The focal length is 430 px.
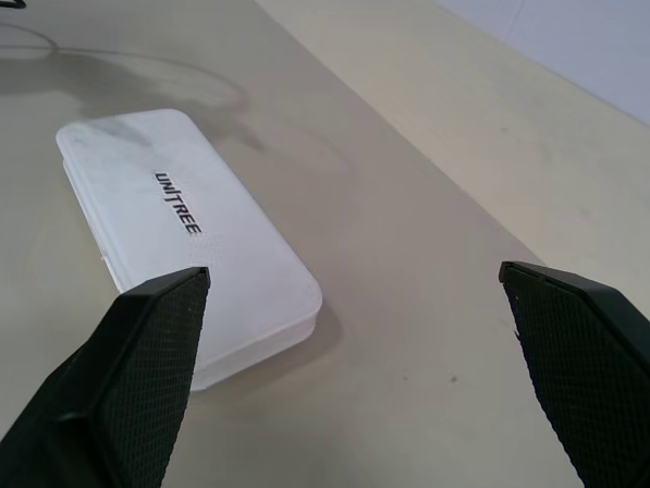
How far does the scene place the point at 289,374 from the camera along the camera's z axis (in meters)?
0.204

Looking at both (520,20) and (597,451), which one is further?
(520,20)

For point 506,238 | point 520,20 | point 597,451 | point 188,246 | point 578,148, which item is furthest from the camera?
point 520,20

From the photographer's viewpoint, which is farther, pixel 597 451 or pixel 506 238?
pixel 506 238

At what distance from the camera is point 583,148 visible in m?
0.458

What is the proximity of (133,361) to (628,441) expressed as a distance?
0.240 feet

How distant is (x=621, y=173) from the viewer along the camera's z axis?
434 millimetres

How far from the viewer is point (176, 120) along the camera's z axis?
11.40 inches

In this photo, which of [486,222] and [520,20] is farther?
[520,20]

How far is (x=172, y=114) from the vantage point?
11.56 inches

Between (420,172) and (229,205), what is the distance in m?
0.184

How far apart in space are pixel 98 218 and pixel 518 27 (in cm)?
65.2

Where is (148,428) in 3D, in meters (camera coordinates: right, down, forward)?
(-0.028, 0.029, 0.067)

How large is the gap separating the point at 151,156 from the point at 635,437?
26.1 cm

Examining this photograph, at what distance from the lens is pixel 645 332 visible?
66mm

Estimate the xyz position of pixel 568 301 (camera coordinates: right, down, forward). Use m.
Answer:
(0.043, 0.010, 0.076)

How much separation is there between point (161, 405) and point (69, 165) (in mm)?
226

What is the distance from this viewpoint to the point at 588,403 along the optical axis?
0.229 ft

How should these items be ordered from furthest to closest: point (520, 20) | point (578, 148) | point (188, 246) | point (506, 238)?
point (520, 20) > point (578, 148) > point (506, 238) > point (188, 246)

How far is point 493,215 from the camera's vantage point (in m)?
0.341

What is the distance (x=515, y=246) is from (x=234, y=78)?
28.9 cm

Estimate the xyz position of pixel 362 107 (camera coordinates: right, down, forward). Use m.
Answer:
(0.036, -0.135, 0.425)

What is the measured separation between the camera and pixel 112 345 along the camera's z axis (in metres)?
0.064
